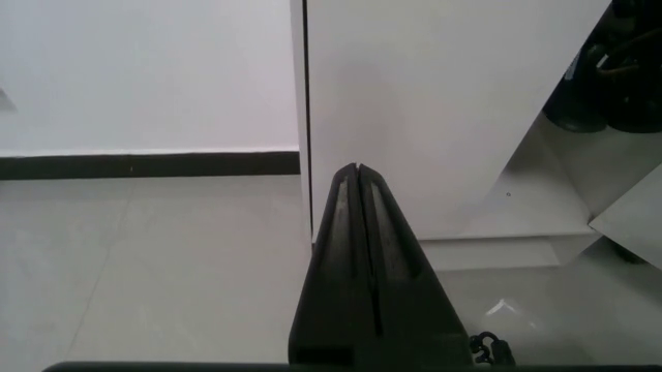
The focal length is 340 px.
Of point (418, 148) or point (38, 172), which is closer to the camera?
point (418, 148)

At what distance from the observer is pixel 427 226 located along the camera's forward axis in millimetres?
446

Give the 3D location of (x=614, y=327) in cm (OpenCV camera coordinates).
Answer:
(46.5, 21.8, 53.6)

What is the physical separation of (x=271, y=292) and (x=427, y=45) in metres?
0.435

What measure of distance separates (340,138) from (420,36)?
0.111m

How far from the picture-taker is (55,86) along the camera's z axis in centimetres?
52.3

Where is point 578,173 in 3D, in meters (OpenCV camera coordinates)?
(0.390, -0.029, 0.515)

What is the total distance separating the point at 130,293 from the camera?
53.9 cm

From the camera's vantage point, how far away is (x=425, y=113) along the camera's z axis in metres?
0.298

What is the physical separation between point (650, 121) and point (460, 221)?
21.2 centimetres

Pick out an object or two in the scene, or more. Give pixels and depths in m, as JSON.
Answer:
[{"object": "closed door", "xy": [434, 103], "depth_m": 0.290}]

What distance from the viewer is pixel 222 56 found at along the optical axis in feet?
1.631

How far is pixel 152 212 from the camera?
0.621m

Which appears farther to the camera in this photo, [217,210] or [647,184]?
[217,210]

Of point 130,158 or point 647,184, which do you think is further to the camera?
point 130,158

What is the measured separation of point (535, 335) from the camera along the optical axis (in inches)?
20.67

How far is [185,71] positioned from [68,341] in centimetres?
44.0

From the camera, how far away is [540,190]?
51.9cm
